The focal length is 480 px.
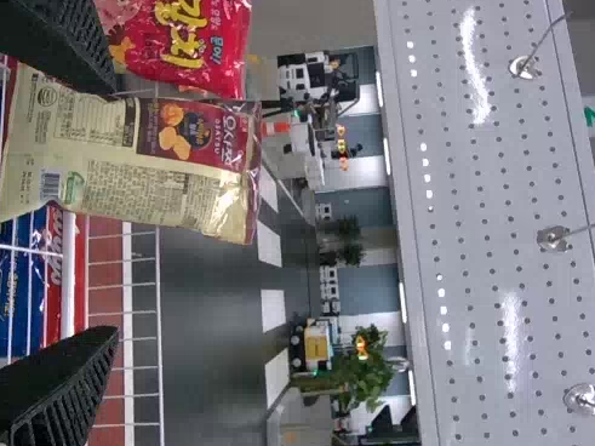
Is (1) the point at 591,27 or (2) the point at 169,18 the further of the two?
(1) the point at 591,27

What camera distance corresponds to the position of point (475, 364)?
433mm

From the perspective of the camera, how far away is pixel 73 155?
0.41 meters

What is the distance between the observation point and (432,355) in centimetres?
44.0

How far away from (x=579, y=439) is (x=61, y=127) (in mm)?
520

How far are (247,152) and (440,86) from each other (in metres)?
0.21

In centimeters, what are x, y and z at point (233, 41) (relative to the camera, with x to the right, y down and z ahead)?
(-7.0, -19.9, 51.6)

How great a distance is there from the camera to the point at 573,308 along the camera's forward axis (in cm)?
42.6

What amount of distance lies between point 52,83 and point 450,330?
41.6 cm

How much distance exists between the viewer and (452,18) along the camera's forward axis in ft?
1.55

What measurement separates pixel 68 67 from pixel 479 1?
0.46m

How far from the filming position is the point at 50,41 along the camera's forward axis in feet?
0.39

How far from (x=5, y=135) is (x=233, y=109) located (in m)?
0.21

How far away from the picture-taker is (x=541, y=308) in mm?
430

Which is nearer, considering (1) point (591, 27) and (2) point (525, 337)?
(2) point (525, 337)

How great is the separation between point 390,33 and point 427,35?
0.04m

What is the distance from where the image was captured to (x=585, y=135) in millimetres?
443

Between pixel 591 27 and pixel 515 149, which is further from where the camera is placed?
pixel 591 27

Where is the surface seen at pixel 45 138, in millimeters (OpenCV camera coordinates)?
(-214, -72, 404)

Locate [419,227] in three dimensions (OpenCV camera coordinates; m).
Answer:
(0.117, 0.004, 0.457)

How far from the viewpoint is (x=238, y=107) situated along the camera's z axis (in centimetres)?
49.9
